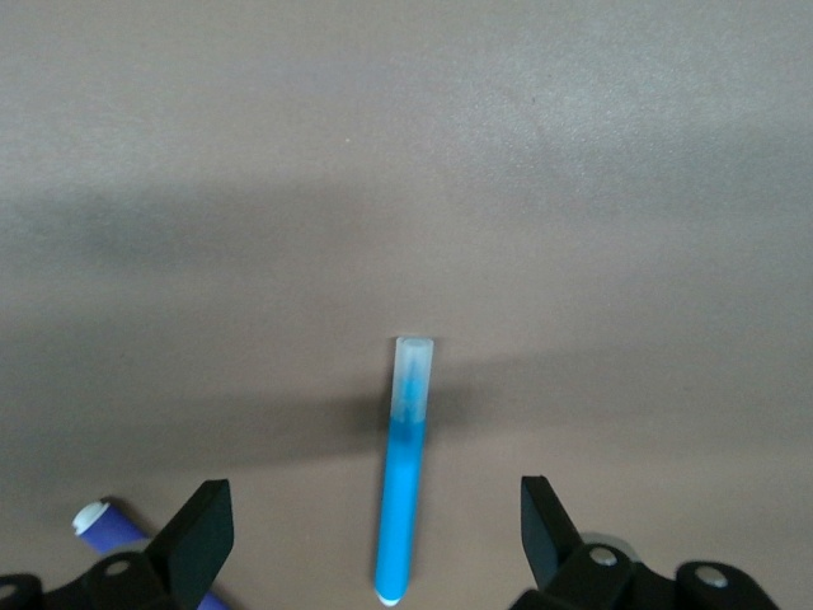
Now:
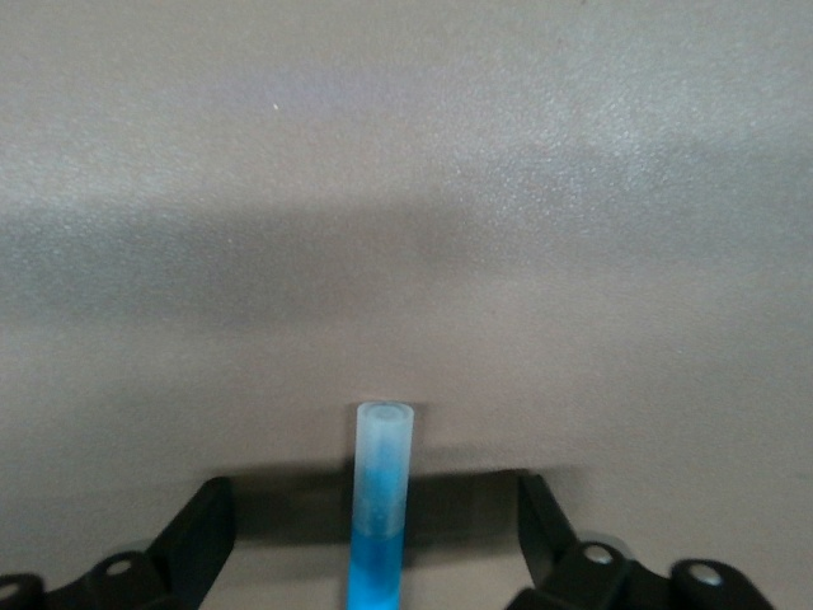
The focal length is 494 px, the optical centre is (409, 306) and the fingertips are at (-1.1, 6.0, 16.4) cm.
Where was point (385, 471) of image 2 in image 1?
[415, 380]
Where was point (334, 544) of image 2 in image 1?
[374, 430]
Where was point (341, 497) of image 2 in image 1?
[380, 398]
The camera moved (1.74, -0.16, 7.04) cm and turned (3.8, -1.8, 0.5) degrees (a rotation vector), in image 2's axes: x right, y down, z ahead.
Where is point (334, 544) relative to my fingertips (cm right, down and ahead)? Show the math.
Same point in image 1: (374, 430)
Lens distortion: small
With the camera's turn undone = (374, 430) rotated by (-3.8, 1.8, -0.5) degrees = (390, 465)
Disparity in y = 465 - 544 = -79 px
Pixels from centre = 465 - 306 = 159 px
Depth = (focal length · move down - pixels from centre · move ahead) / disparity = (494 · (-0.16) - 159 · 7.04) / (-79) = (-79.04 - 1119.36) / (-79) = -1198.4 / (-79) = 15.2 cm
Right of the camera = (x - centre x) · depth / focal length = (334 - 409) · 15.2 / 494 = -2.3 cm
Down from the camera = (y - centre y) · depth / focal length = (544 - 306) · 15.2 / 494 = 7.3 cm
Offset = (right, down, depth) - fingertips = (-2.3, 7.3, 15.2) - (-1.1, 6.0, 16.4) = (-1.2, 1.3, -1.2) cm
Would closing now pinch that exact spot? maybe
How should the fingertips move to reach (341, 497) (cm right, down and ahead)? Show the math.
Same point in image 1: (380, 398)
Lens distortion: small
With the camera's turn undone = (380, 398) rotated by (-3.8, 1.8, -0.5) degrees = (396, 432)
Disparity in y = 432 - 497 = -65 px
Pixels from centre = 432 - 306 = 126 px
Depth = (focal length · move down - pixels from centre · move ahead) / disparity = (494 · (-0.16) - 126 · 7.04) / (-65) = (-79.04 - 887.04) / (-65) = -966.08 / (-65) = 14.9 cm
Right of the camera = (x - centre x) · depth / focal length = (341 - 409) · 14.9 / 494 = -2.1 cm
Down from the camera = (y - centre y) · depth / focal length = (497 - 306) · 14.9 / 494 = 5.8 cm
Offset = (right, down, depth) - fingertips = (-2.1, 5.8, 14.9) - (-1.1, 6.0, 16.4) = (-1.0, -0.2, -1.5) cm
Would closing now pinch that exact spot? yes
